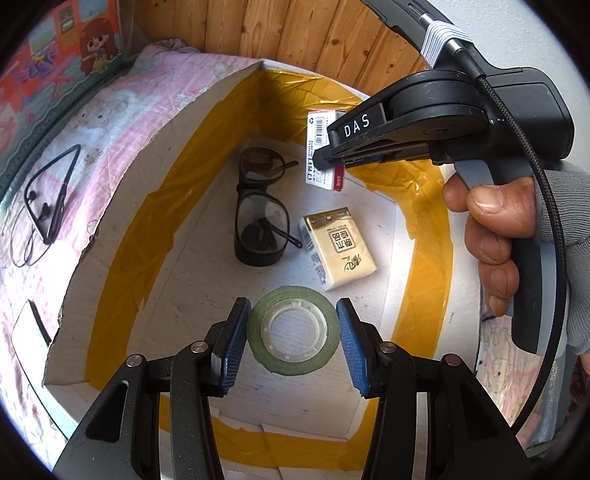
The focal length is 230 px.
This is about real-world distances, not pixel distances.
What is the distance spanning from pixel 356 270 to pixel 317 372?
103 millimetres

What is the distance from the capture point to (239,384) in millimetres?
167

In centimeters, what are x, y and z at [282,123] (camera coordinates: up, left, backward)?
(14.1, 1.1, -23.8)

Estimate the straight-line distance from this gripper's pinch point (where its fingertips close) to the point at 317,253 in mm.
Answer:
89

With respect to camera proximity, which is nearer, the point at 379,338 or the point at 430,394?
the point at 430,394

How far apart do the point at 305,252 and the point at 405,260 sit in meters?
0.112

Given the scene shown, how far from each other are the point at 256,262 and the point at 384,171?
0.600 ft

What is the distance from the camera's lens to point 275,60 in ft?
1.240

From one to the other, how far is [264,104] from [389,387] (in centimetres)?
26.5

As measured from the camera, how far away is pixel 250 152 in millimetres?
248

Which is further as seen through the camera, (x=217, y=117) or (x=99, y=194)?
(x=99, y=194)

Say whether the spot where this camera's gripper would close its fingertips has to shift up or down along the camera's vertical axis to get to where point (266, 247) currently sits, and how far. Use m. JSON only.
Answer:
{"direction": "up", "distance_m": 0.032}

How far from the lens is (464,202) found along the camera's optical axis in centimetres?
9.4

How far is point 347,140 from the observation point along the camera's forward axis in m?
0.102

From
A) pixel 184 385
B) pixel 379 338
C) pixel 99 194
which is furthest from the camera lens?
pixel 99 194

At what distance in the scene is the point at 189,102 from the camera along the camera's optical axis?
0.399 feet

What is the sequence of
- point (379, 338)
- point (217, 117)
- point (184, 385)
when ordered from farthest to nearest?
point (217, 117)
point (379, 338)
point (184, 385)

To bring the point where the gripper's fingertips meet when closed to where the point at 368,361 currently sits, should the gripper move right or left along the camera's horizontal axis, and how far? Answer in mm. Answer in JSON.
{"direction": "right", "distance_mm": 28}

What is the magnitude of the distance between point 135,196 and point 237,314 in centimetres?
9.1

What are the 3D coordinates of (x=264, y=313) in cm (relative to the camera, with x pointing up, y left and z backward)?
(-3.5, 1.4, -11.3)

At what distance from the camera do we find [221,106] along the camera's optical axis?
0.163 m

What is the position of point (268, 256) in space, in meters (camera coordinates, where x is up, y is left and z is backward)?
(-0.010, 0.021, -0.206)

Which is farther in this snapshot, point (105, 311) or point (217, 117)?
point (217, 117)

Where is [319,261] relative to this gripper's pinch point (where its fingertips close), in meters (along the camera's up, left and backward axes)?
(0.019, -0.026, -0.081)

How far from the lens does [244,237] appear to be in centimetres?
21.1

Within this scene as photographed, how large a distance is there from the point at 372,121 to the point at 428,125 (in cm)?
2.4

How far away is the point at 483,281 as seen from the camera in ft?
0.293
